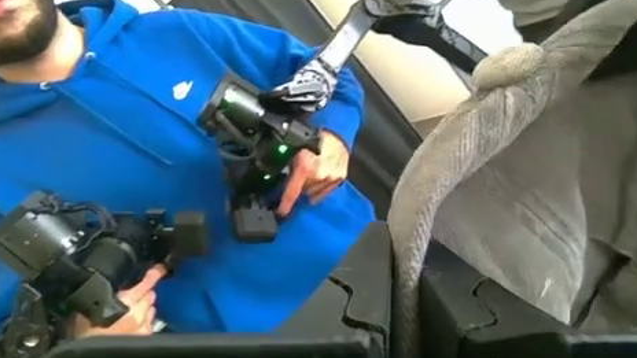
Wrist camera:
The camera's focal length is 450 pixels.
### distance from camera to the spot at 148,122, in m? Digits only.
0.733

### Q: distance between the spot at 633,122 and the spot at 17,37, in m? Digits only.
0.793

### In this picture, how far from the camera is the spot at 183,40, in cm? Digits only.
80.4

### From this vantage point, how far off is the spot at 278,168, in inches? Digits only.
25.3

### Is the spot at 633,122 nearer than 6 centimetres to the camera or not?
No

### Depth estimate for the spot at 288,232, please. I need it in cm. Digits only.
76.1

